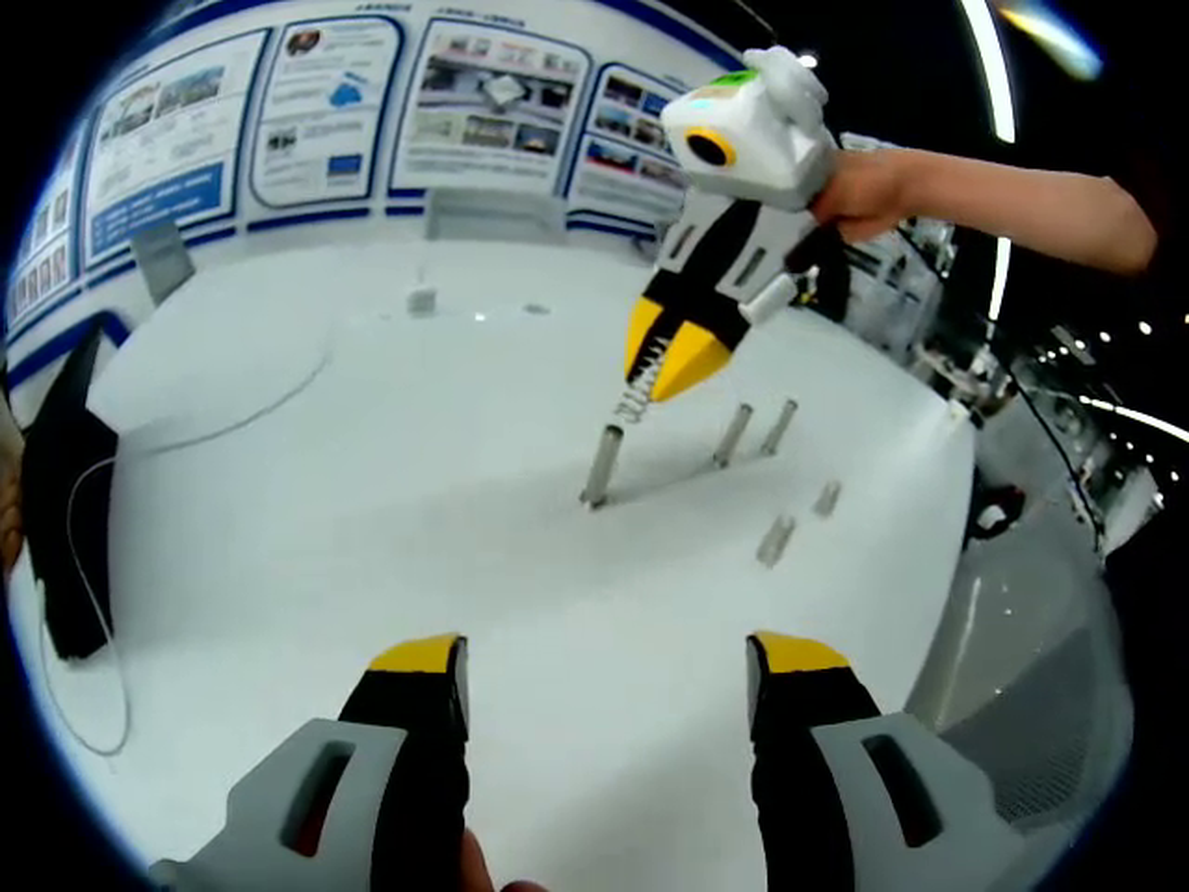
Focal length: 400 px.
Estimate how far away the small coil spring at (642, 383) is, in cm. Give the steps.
Real size ~ 5.0 cm
Endpoints: (625, 420), (665, 339)
Size in the image = sqrt((665 - 625)**2 + (420 - 339)**2) = 90 px
Depth = focal length * real size / size in the image = 400 * 5.0 / 90 = 22.2 cm
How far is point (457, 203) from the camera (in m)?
0.834
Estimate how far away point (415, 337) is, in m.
0.378
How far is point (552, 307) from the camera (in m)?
0.546
